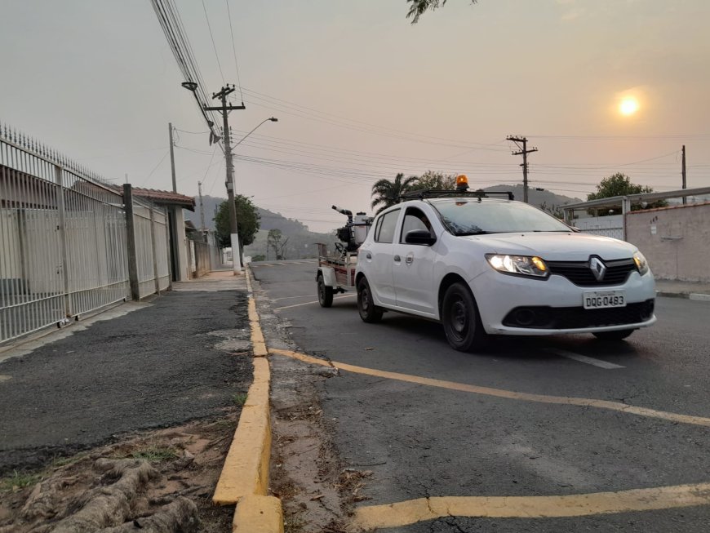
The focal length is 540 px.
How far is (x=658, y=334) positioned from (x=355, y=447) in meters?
4.75

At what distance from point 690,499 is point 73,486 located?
9.40 ft

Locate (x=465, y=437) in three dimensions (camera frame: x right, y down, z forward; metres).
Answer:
(0.68, 1.04, 3.31)

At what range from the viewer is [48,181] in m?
7.60

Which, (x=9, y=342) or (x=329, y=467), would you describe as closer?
(x=329, y=467)

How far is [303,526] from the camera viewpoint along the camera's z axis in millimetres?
2355

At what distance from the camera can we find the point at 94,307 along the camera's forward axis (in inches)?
365

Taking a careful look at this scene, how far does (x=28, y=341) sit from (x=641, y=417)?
6689mm

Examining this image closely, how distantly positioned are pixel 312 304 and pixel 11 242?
6.22 m

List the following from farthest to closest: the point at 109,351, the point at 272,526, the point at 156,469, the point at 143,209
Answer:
the point at 143,209 → the point at 109,351 → the point at 156,469 → the point at 272,526

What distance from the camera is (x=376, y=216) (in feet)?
26.8

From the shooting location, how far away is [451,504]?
2496mm

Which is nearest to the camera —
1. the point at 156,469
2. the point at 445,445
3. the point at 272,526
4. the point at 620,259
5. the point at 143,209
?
the point at 272,526

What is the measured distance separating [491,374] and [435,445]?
5.64 ft

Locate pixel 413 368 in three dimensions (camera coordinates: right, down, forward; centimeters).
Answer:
(56, 97, 515)

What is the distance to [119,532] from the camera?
1990mm

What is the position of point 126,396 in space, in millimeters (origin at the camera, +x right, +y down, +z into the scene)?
(-1768, 1002, 4176)

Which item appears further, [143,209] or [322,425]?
[143,209]

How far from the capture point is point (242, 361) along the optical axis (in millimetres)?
5402

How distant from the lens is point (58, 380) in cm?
470

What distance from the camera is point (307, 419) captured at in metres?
3.81

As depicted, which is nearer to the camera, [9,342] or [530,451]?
[530,451]

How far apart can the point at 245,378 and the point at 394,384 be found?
130cm
